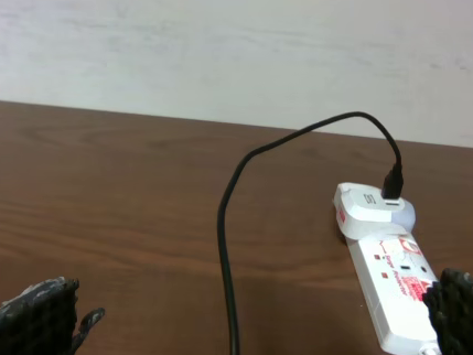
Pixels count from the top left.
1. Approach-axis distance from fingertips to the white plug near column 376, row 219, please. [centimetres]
22cm
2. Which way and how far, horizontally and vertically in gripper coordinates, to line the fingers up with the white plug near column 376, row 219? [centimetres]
Right 12cm, down 11cm
